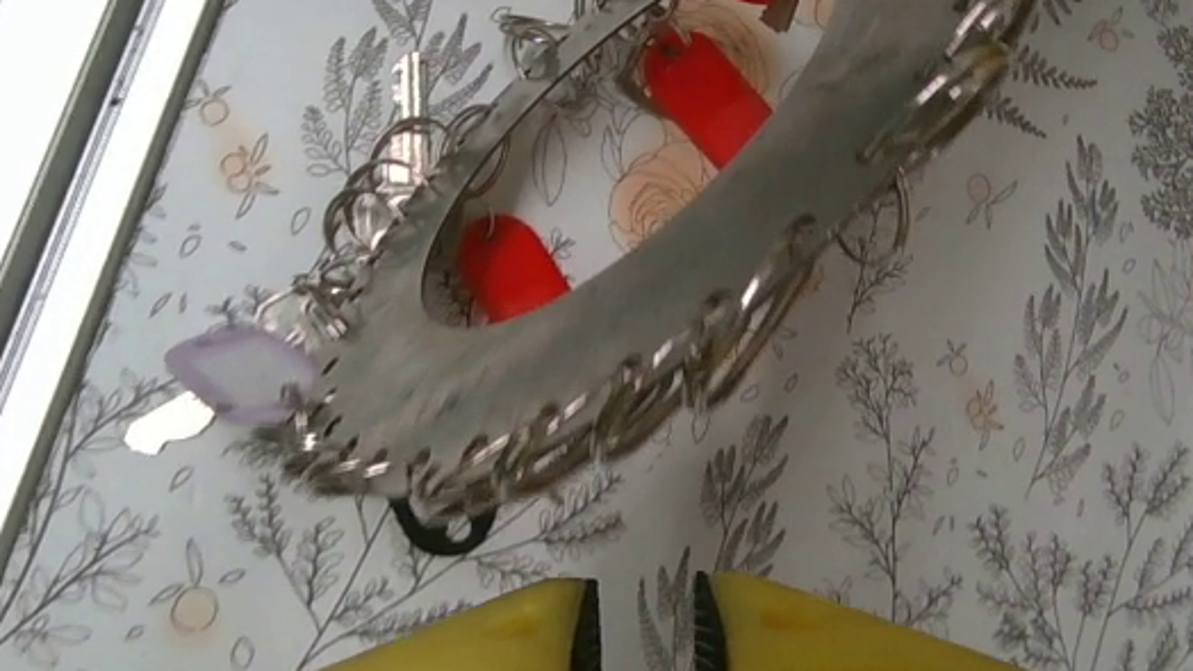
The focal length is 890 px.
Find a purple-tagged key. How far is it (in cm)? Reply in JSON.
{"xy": [237, 369], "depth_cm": 19.2}
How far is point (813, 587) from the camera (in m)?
0.229
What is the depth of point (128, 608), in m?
0.183
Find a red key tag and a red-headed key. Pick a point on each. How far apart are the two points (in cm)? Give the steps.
Red key tag: pixel (700, 87), depth: about 22.3 cm
Red-headed key: pixel (511, 274), depth: about 20.6 cm
Difference in the image plane: about 6.5 cm
Depth difference = 22.3 - 20.6 = 1.7 cm
Total distance = sqrt(difference in the image plane^2 + depth difference^2) = sqrt(6.5^2 + 1.7^2) = 6.7 cm
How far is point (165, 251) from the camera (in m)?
0.193
